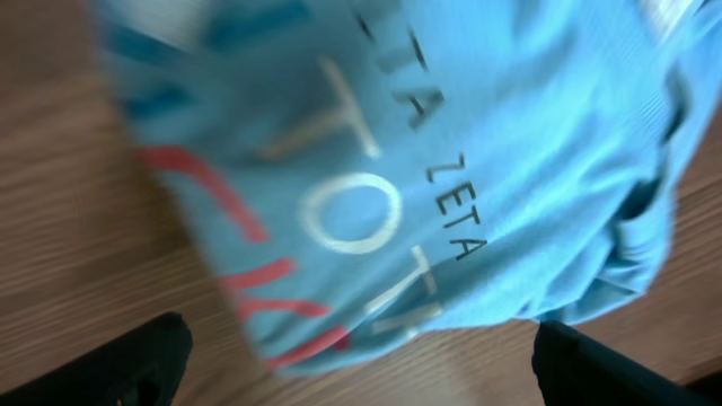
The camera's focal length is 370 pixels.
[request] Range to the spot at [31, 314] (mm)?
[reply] 179 mm
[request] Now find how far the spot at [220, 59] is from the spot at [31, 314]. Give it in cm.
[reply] 15.9 cm
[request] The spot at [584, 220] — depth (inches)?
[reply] 7.9 in
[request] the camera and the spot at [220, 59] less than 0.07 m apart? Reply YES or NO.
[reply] NO
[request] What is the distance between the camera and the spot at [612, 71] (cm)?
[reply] 17.1 cm
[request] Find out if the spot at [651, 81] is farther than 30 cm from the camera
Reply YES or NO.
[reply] NO
